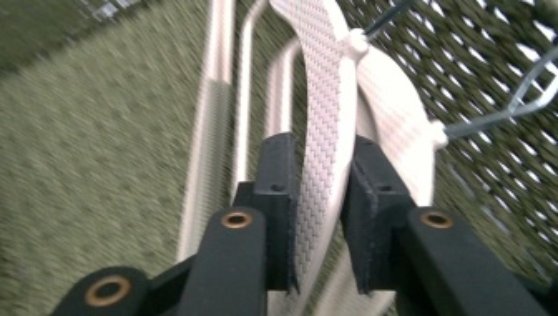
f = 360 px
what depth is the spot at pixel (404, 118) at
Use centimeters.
I'd say 9.9 centimeters.

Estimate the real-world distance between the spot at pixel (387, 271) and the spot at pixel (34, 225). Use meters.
The distance is about 0.227 meters.

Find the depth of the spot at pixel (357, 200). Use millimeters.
Somewhere near 82 millimeters.

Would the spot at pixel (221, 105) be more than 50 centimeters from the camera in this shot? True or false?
False.

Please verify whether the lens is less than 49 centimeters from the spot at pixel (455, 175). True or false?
True.

